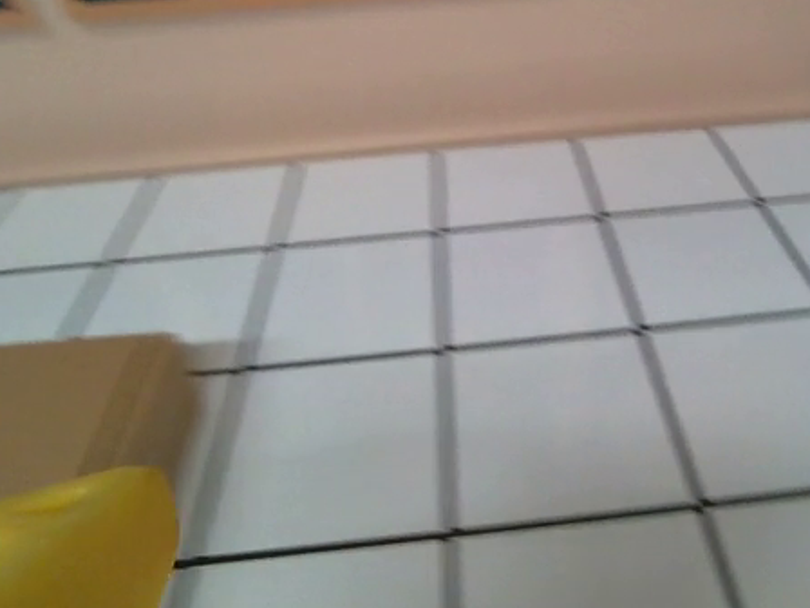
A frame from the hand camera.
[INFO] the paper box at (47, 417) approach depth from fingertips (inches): 5.5
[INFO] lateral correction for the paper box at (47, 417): left
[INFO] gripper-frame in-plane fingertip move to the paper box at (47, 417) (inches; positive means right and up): (-6.9, -4.2)
